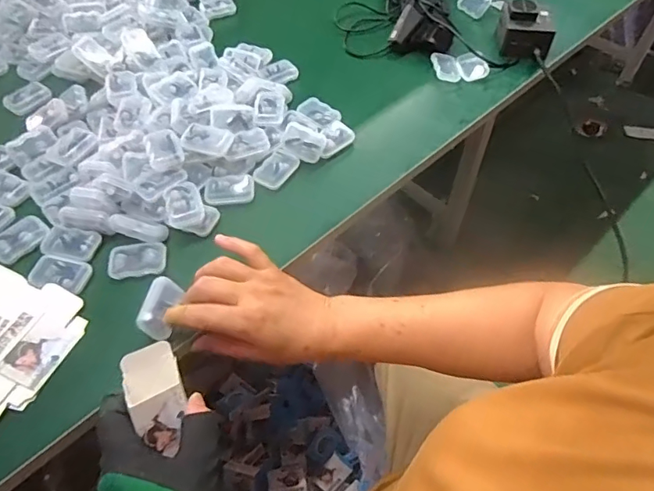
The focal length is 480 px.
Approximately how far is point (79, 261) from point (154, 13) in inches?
15.87

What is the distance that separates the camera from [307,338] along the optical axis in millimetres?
443

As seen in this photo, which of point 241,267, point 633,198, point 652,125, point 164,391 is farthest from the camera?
point 652,125

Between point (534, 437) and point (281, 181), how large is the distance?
0.40 metres

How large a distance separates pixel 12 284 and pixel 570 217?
1.43 metres

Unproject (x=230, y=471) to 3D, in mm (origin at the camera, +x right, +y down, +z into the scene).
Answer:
(-151, 353, 752)

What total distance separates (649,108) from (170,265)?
1849 millimetres

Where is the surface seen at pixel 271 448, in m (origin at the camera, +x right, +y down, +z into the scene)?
(-0.095, 0.347, 0.820)

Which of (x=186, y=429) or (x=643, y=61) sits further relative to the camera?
(x=643, y=61)

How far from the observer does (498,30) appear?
2.385ft

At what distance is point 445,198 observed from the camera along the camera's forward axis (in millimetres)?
1386

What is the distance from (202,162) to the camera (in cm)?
56.8

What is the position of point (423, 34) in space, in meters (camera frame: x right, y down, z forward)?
(0.142, -0.310, 0.692)

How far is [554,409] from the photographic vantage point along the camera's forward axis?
0.25m

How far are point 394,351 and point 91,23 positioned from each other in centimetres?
64.1

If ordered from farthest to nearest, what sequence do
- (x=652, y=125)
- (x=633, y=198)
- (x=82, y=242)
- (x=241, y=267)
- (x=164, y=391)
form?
(x=652, y=125), (x=633, y=198), (x=82, y=242), (x=241, y=267), (x=164, y=391)

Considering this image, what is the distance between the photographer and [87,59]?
2.150 feet

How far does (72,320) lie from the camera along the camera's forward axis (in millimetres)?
464

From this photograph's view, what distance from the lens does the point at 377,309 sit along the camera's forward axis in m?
0.46

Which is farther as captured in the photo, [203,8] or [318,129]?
[203,8]

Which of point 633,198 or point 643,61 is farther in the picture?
point 643,61

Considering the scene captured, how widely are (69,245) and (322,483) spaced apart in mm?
549

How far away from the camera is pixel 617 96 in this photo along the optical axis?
66.61 inches
